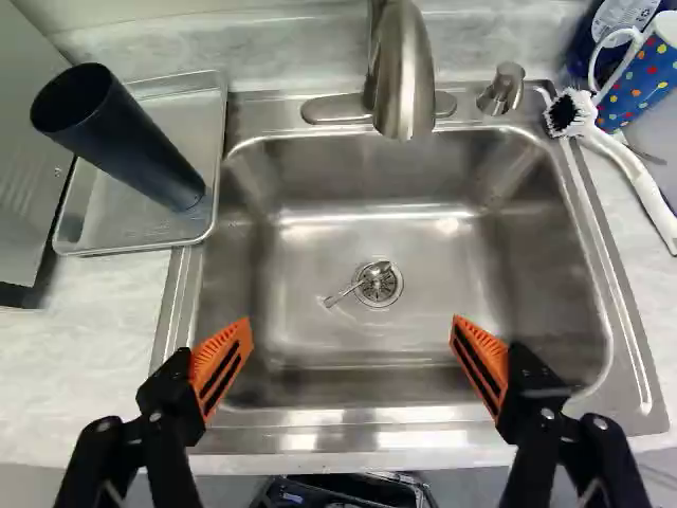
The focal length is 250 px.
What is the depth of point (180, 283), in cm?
34.8
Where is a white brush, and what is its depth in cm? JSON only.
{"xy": [569, 116], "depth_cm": 37.1}
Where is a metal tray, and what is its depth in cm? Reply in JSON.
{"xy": [107, 217], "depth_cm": 37.8}
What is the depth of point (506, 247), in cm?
51.3
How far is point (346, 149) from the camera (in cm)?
45.0
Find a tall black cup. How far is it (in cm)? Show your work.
Position in the image: (83, 108)
Edge pixels: (103, 171), (142, 110)
Apparent span = sqrt((142 - 103)^2 + (171 - 110)^2) = 72 px
True span ≈ 7.8 cm
Distance from the camera = focal length * true span / apparent span = 250 * 7.8 / 72 = 27.1 cm
